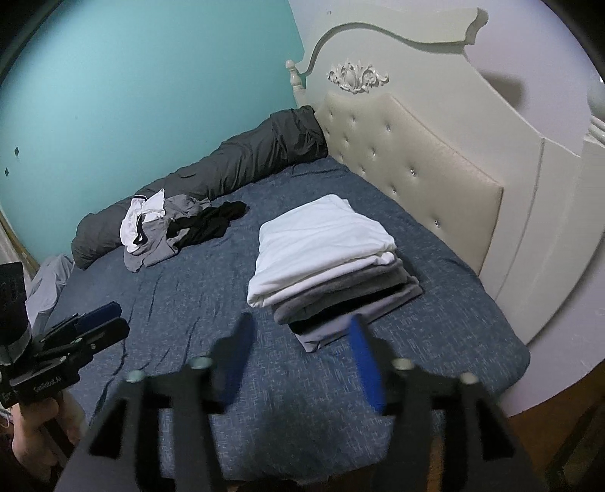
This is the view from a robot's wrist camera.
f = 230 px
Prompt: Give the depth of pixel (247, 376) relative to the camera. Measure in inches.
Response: 16.4 inches.

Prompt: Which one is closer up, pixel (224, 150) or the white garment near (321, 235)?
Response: The white garment near (321, 235).

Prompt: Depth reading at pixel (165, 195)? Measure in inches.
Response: 42.4 inches.

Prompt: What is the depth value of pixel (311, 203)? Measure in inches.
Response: 22.1 inches.

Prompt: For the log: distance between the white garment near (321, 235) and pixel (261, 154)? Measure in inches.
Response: 31.4 inches.

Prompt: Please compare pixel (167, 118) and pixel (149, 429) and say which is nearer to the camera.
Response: Pixel (149, 429).

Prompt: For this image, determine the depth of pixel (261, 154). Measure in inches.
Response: 40.5 inches.

